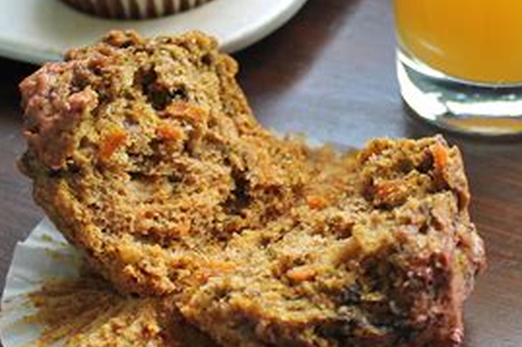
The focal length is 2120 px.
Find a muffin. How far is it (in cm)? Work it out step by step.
Pixel: (253, 214)
Endpoints: (24, 94), (462, 326)
Size in the image = √((462 - 24)² + (326 - 94)²) = 496 px
Actual size ≈ 12.0 cm
Depth = focal length · actual size / size in the image = 2120 · 12.0 / 496 = 51.3 cm
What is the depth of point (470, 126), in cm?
58.7
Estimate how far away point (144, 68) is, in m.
0.536
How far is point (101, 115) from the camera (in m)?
0.524
